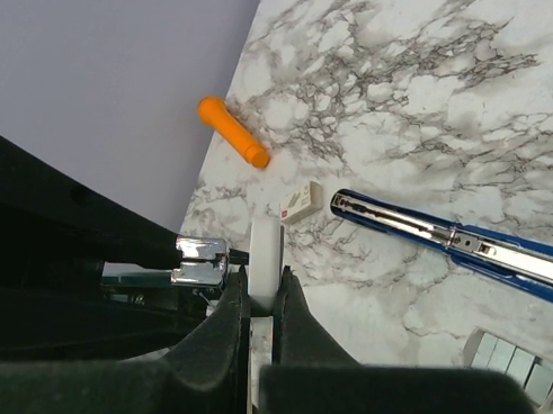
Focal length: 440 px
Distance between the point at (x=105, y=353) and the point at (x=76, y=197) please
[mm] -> Around 68mm.
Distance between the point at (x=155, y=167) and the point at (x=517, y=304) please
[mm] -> Around 619mm.
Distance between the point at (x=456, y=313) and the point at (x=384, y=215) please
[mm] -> Around 99mm.
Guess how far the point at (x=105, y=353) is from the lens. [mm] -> Around 181mm.
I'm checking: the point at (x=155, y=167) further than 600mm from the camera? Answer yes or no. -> Yes.
